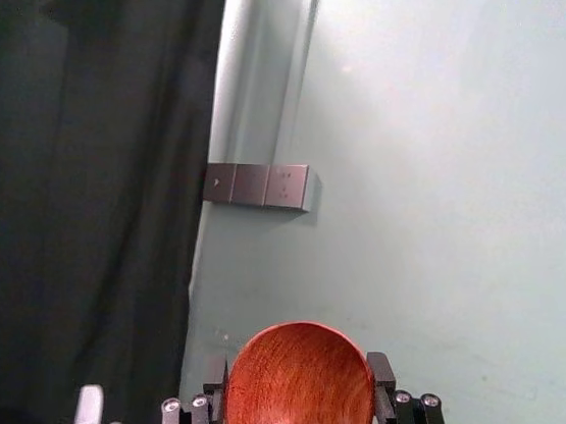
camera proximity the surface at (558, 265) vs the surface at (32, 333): the surface at (558, 265)
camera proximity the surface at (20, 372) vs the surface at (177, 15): the surface at (20, 372)
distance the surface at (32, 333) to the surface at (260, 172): 539 mm
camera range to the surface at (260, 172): 831 mm
